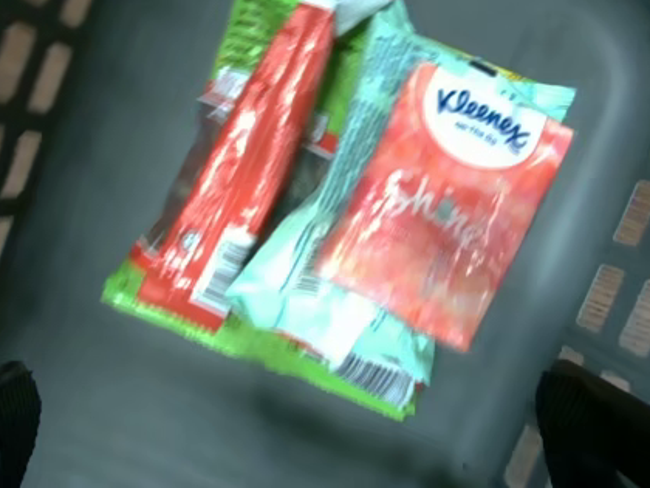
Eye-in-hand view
In a straight line, is the red packet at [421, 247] more than 4 cm from where the gripper's fingertips are? Return JSON. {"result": true}
Given that the pale mint pouch won't move, must the red packet go left or right to reach it? Return JSON. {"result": "left"}
Would a 20 cm advance along the gripper axis leave the fingertips short of the level of the pale mint pouch? Return JSON. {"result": false}
